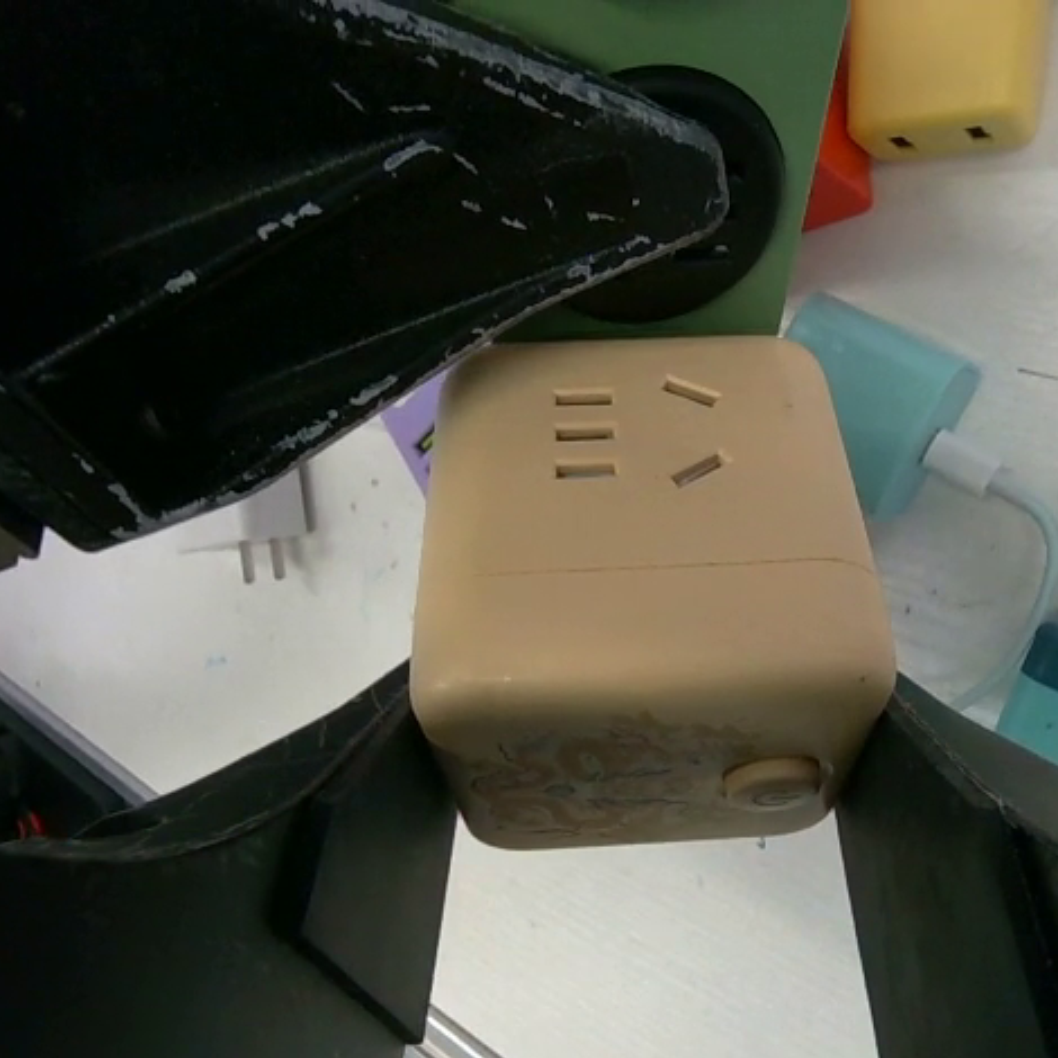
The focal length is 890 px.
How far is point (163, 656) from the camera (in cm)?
41.2
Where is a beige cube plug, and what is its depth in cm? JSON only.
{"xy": [656, 647], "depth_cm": 9.9}
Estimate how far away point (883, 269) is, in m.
0.228
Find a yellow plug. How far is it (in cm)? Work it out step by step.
Location: (946, 73)
Endpoints: (852, 79), (1043, 79)
Apparent span = 1043 - 852 = 191 px
Actual span ≈ 4.1 cm
Depth = focal length * actual span / apparent span = 890 * 4.1 / 191 = 19.1 cm
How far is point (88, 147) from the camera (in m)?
0.082
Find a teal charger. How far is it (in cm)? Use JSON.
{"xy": [901, 388], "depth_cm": 20.1}
